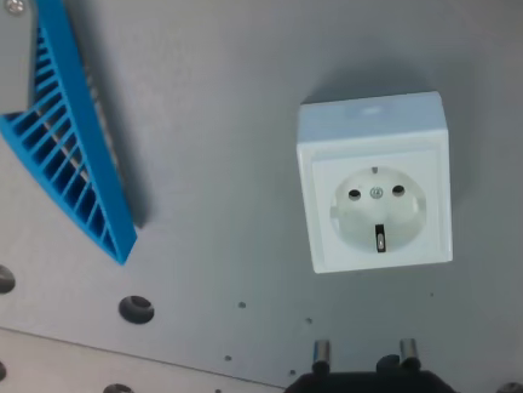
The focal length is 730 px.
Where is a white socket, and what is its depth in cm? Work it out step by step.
Location: (371, 153)
Edge pixels: (368, 99), (383, 266)
Span in the image = sqrt((383 - 368)^2 + (266 - 99)^2) = 168 px
Physical span ≈ 7.2 cm
Depth = focal length * physical span / span in the image = 730 * 7.2 / 168 = 31.3 cm
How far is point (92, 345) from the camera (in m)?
0.40
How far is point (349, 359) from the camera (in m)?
0.40
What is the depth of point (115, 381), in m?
0.41
